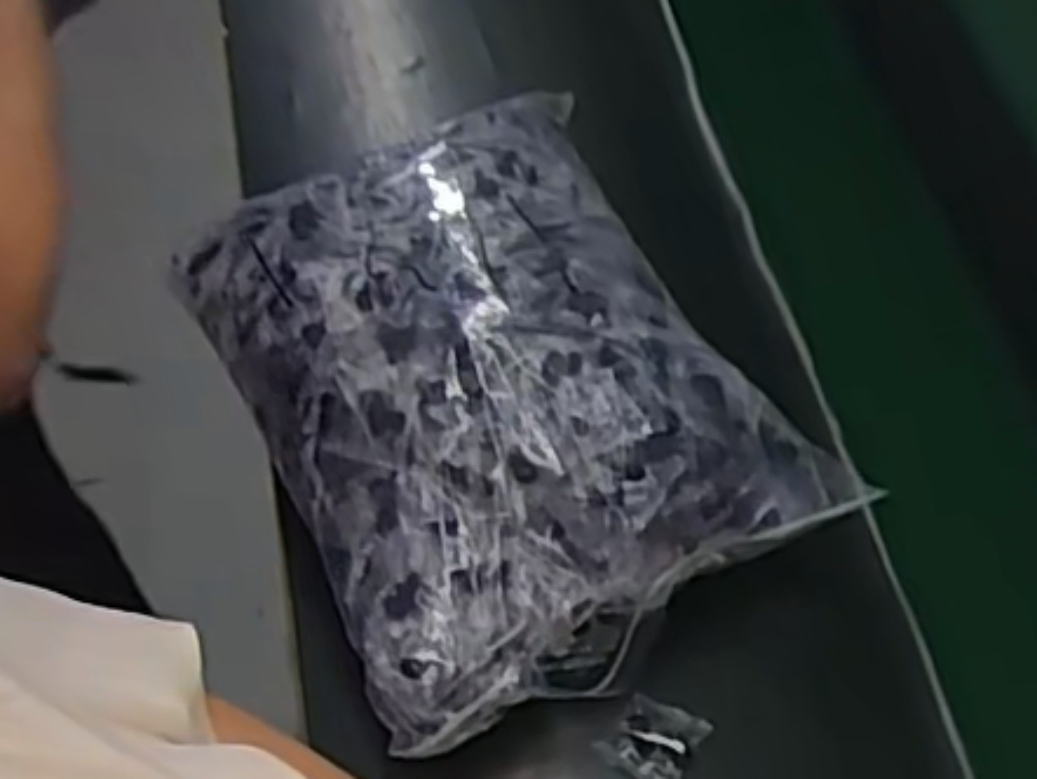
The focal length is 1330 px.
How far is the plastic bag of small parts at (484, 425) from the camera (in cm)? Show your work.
Opposite edges: (363, 160), (610, 694)
True span ≈ 36.8 cm
Apparent span = √((610 − 363)² + (694 − 160)²) = 588 px
Distance from the camera = focal length × true span / apparent span = 1330 × 36.8 / 588 = 83.2 cm
